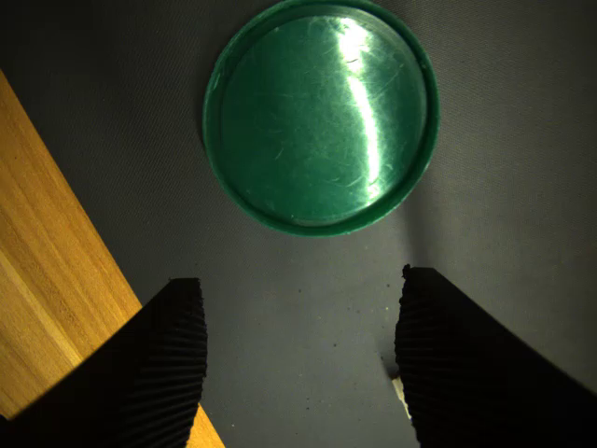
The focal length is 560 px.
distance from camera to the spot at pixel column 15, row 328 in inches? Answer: 11.6 inches.
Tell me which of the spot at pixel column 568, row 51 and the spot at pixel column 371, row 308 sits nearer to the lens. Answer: The spot at pixel column 568, row 51.
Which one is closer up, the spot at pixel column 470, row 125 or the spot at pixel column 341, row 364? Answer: The spot at pixel column 470, row 125.
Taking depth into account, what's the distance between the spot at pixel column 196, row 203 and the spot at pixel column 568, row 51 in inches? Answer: 6.8 inches.
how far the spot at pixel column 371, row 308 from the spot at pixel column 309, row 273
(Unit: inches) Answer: 1.6 inches.
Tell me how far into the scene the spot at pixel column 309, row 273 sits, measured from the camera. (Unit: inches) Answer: 11.1 inches.
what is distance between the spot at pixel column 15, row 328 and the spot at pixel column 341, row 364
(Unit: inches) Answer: 6.8 inches.
